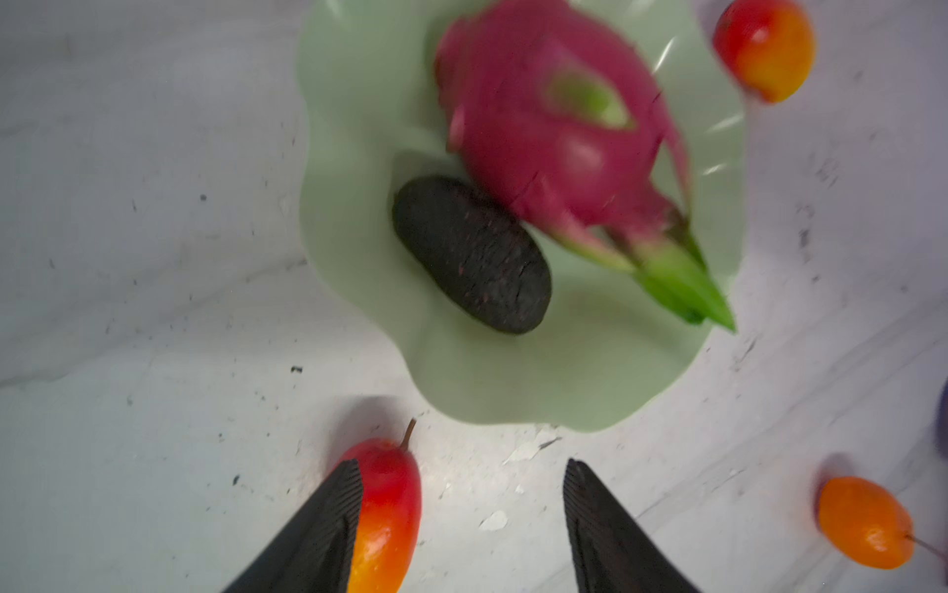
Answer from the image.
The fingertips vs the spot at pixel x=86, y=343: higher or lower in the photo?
The fingertips are lower in the photo.

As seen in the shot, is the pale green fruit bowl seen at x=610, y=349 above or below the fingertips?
In the shot, the pale green fruit bowl seen at x=610, y=349 is above the fingertips.

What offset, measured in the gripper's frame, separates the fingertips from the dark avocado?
0.1 inches right, 1.6 inches up and 3.2 inches forward from the fingertips.

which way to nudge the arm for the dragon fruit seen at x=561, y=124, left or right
Looks like right.

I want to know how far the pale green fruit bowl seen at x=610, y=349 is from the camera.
Estimated at 7.0 inches.

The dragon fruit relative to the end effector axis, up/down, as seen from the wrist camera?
Should be 3.3 inches up.

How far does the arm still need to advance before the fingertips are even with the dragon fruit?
Around 2.8 inches forward.

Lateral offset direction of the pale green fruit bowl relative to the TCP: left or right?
From what I can see, right.

